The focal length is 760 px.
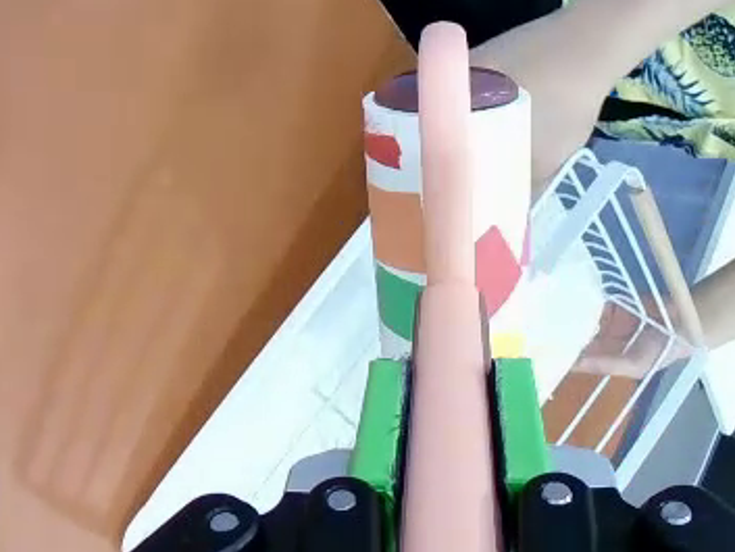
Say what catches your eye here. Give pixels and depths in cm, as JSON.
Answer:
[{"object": "table", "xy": [30, 109], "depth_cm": 37.2}]

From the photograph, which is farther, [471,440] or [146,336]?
[146,336]

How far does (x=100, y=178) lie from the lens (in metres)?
0.414

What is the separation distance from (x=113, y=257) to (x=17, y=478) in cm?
14.9

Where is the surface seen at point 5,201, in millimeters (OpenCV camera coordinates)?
(-196, -36, 375)

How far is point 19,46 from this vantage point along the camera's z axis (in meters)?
0.357

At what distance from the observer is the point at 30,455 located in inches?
16.52

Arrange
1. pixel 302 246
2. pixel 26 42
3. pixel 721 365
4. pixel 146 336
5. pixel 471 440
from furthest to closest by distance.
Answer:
pixel 721 365 > pixel 302 246 > pixel 146 336 > pixel 26 42 > pixel 471 440

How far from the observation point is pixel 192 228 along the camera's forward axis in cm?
47.0

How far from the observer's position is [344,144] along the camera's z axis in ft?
1.786

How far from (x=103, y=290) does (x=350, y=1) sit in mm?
261

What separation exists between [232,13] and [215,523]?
402 mm

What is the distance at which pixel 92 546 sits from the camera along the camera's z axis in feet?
1.526

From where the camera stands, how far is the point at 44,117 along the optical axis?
0.379 meters

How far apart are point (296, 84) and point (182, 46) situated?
94 millimetres

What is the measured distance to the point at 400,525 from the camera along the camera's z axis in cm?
11.1

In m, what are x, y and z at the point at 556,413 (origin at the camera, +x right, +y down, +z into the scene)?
(0.229, 0.171, 0.897)

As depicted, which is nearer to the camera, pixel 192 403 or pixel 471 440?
pixel 471 440
